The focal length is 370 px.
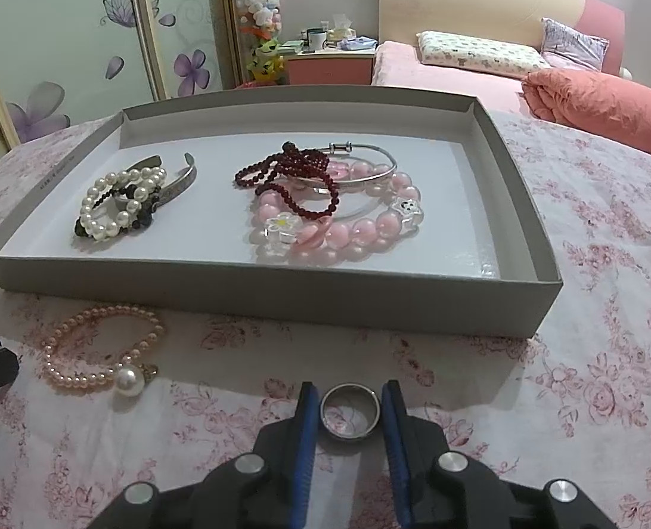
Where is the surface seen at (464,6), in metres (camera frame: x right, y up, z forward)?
(0.706, 1.433, 1.527)

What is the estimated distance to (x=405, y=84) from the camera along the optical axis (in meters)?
1.240

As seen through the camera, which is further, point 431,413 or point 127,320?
point 127,320

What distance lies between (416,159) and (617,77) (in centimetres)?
128.8

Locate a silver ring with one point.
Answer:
(350, 411)

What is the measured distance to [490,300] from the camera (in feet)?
0.392

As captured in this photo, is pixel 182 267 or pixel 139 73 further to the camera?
pixel 139 73

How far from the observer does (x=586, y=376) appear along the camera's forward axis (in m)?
0.119

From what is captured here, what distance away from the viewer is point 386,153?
23.1cm

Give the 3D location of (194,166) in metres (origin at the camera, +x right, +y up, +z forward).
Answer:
(-0.090, 0.069, 0.236)

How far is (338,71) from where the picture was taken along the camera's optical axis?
1.712 meters

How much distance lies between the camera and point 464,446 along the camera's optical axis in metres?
0.107

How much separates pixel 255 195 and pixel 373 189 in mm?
70

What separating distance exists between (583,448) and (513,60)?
5.871ft

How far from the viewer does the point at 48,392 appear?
0.129 meters

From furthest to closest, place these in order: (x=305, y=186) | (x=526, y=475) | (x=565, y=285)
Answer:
1. (x=305, y=186)
2. (x=565, y=285)
3. (x=526, y=475)

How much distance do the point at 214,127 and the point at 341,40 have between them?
1816 millimetres

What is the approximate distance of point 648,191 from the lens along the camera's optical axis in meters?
0.225
